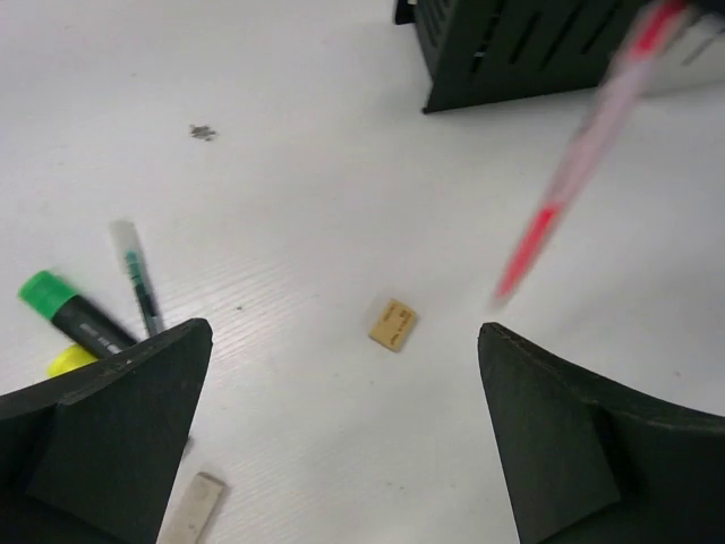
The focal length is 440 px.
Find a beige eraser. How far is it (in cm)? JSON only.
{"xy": [397, 322], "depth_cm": 31.8}
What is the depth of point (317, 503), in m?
0.29
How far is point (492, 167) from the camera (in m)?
0.37
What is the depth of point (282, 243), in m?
0.34
